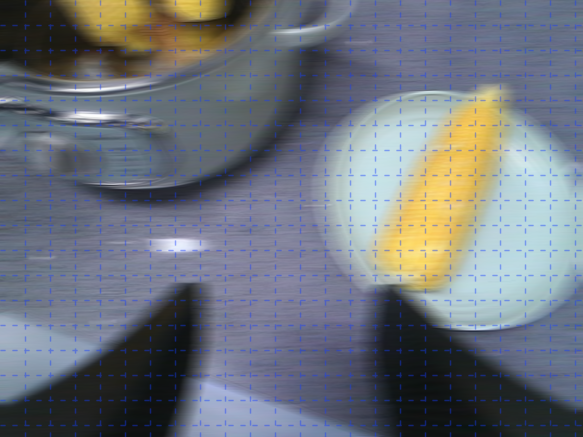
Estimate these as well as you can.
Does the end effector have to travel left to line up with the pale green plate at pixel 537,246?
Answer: no
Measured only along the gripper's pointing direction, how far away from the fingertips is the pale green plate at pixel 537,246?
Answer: 21.1 cm
